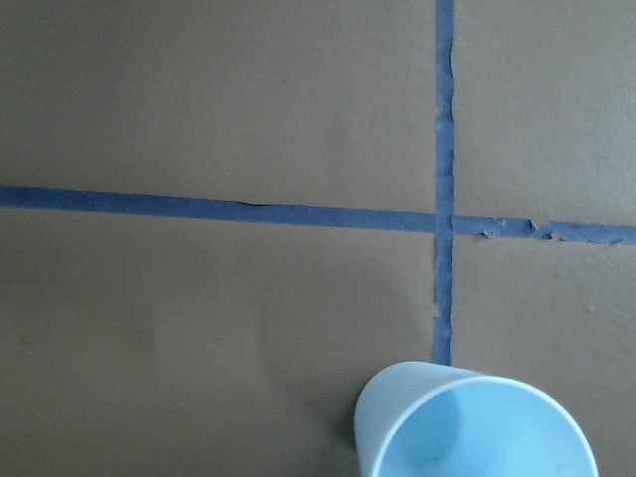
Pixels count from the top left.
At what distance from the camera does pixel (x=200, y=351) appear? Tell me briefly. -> Around 22.0 cm.
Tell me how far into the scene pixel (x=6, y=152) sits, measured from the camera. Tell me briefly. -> Around 21.7 cm.
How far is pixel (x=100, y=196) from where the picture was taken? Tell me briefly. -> Pixel (x=100, y=196) sits about 22.0 cm away.
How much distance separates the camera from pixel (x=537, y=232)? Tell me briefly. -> Maybe 24.0 cm.
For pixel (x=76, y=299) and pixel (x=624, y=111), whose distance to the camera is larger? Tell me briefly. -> Pixel (x=624, y=111) is the more distant one.
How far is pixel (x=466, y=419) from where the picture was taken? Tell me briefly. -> 22.4 cm, roughly.
